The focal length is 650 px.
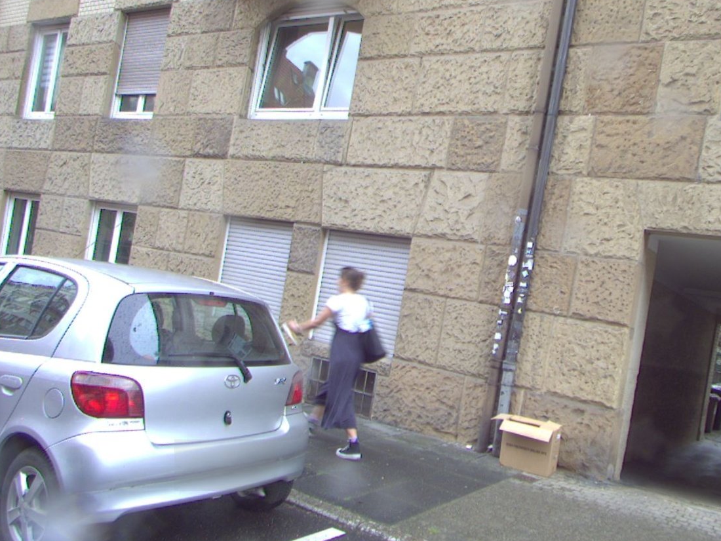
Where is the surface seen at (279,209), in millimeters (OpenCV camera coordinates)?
(-1052, -777, 8942)

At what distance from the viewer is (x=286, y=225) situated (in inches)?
356

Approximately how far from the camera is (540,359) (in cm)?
636

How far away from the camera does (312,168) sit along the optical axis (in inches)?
341

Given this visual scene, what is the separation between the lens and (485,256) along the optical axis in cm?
693

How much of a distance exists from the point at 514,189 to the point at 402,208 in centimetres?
144

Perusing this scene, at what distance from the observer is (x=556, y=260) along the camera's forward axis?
21.0ft

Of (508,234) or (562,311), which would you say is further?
(508,234)

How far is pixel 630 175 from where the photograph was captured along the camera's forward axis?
19.9ft

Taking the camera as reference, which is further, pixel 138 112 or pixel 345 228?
pixel 138 112

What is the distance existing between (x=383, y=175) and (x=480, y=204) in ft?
4.68

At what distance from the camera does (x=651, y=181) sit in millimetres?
5970

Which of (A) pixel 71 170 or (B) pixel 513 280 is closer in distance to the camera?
(B) pixel 513 280

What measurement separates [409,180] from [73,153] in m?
7.29

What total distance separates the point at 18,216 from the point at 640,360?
40.6 ft

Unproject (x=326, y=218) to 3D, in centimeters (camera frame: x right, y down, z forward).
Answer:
(-40, -64, 838)

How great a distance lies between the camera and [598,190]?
621 cm

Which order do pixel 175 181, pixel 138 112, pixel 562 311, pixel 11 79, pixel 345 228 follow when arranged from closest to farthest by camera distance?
pixel 562 311, pixel 345 228, pixel 175 181, pixel 138 112, pixel 11 79

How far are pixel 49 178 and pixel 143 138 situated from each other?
2.74 metres

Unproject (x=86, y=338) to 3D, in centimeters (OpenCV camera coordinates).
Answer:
(-135, 33, 344)

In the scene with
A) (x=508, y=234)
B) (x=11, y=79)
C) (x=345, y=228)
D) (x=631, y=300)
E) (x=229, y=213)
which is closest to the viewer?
(x=631, y=300)

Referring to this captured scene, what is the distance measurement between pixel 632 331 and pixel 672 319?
460 cm

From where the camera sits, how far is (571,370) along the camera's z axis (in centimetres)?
618
